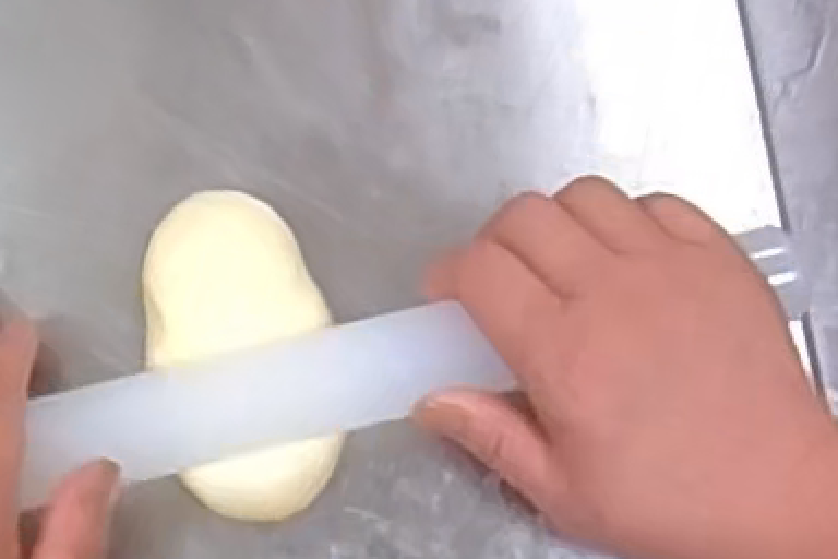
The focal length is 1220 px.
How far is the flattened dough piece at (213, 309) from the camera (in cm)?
39.8
